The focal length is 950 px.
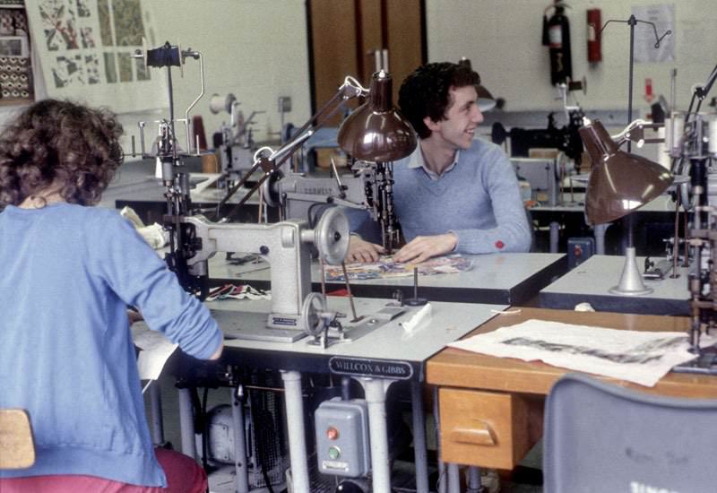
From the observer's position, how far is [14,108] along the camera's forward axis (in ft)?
13.2

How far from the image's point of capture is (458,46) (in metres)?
6.97

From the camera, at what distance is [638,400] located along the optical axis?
121 cm

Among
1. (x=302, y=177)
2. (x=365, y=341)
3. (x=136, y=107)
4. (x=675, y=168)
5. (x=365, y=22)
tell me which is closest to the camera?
(x=365, y=341)

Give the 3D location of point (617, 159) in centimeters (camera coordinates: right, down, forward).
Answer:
(49, -17, 181)

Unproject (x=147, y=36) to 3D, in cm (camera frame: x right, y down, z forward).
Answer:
(-107, -106, 480)

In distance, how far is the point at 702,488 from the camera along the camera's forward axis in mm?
1202

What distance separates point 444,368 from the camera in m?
1.78

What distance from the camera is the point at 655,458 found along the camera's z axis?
1.23m

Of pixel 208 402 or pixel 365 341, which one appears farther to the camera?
pixel 208 402

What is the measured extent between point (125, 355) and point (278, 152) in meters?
0.79

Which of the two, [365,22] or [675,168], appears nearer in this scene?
[675,168]

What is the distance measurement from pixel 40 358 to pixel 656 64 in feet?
18.1

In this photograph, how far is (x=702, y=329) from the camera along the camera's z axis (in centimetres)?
184

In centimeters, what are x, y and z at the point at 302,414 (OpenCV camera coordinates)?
(-12, 36, 203)

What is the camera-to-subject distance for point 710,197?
6.65 ft

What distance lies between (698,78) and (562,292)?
14.5 feet

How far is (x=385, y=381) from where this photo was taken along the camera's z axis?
187cm

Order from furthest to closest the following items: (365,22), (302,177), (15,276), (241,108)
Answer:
(365,22) > (241,108) > (302,177) > (15,276)

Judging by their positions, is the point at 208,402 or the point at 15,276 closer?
the point at 15,276

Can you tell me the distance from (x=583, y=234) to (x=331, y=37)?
9.77ft

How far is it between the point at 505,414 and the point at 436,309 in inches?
21.2

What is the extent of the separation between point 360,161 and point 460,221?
23.6 inches
